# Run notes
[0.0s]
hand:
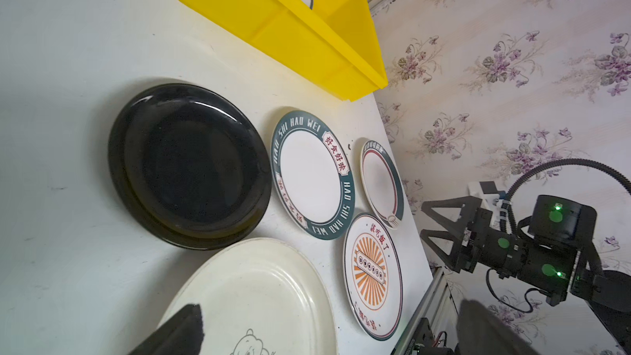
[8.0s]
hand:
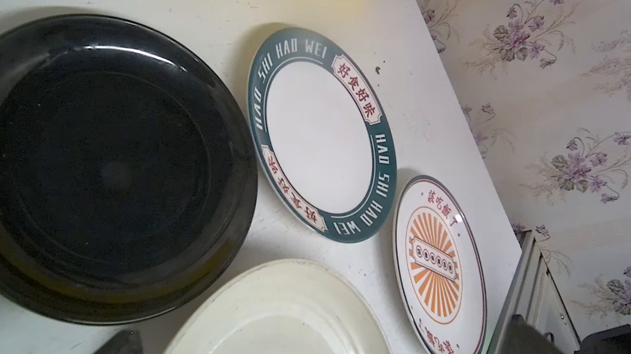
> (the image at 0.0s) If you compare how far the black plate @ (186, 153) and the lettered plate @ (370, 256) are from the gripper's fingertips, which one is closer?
black plate
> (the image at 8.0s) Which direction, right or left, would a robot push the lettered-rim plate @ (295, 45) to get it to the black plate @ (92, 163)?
left
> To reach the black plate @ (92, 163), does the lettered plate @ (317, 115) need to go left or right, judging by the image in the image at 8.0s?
left
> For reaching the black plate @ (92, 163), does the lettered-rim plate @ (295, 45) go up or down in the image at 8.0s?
down
